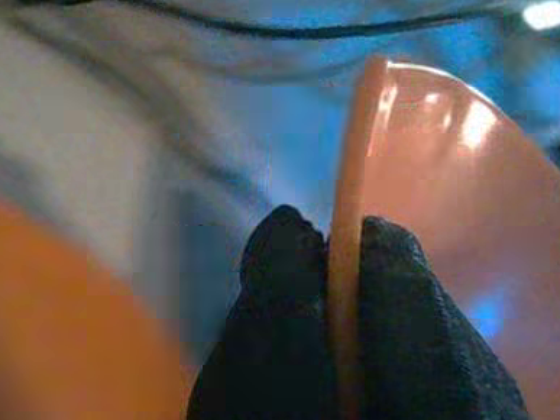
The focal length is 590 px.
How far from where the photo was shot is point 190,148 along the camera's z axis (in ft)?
1.444

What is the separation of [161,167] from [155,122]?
0.049m

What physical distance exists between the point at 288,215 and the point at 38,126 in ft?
0.757

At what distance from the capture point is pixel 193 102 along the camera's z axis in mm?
433

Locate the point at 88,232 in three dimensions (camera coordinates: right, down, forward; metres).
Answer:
(-0.088, 0.010, 0.268)

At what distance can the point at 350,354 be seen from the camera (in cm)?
6.8

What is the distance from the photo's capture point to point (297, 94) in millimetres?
450

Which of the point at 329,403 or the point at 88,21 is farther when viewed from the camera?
the point at 88,21

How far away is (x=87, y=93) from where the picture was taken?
1.142 feet

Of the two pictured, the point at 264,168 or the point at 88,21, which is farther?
the point at 264,168

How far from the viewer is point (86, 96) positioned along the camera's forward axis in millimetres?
344

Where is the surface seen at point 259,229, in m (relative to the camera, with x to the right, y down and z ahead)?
(-0.003, 0.003, 0.088)

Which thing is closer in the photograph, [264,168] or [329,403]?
[329,403]

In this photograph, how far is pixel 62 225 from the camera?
0.831ft

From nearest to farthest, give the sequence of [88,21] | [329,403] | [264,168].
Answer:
1. [329,403]
2. [88,21]
3. [264,168]

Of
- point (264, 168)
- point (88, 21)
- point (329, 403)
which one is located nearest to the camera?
point (329, 403)

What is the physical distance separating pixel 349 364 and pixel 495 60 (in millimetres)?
417

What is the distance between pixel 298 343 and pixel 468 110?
10.1 cm

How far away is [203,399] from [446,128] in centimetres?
10.0

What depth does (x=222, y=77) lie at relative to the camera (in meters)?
0.432

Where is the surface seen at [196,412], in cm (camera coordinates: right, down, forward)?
(-0.9, 2.1, 6.1)

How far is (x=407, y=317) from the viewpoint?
0.066 metres

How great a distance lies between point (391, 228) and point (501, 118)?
90 mm
